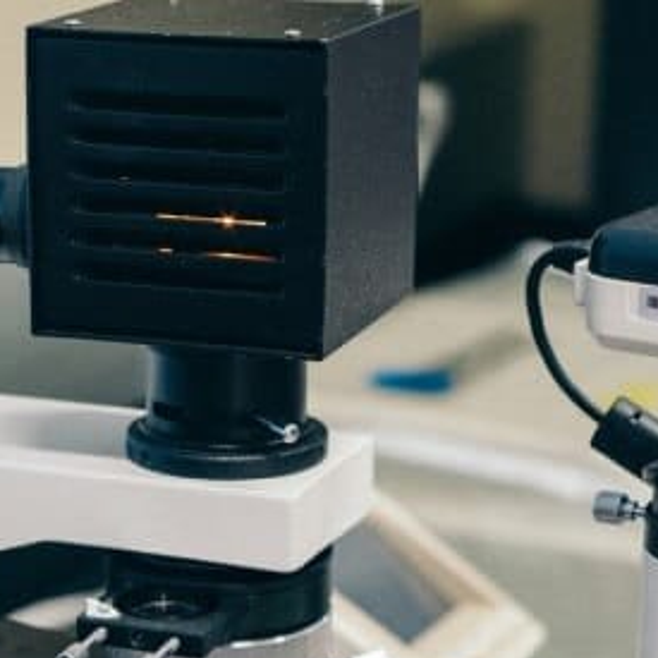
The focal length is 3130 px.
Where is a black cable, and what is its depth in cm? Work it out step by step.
Pixel: (539, 324)
Edges: (546, 250), (594, 422)
Size in the image = √((594 - 546)² + (422 - 250)²) = 179 px
Physical size ≈ 4.7 cm
Depth = focal length × physical size / size in the image = 3130 × 4.7 / 179 = 82.2 cm
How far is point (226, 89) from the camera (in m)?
0.755
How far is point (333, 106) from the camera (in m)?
0.753
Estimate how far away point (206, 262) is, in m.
0.770
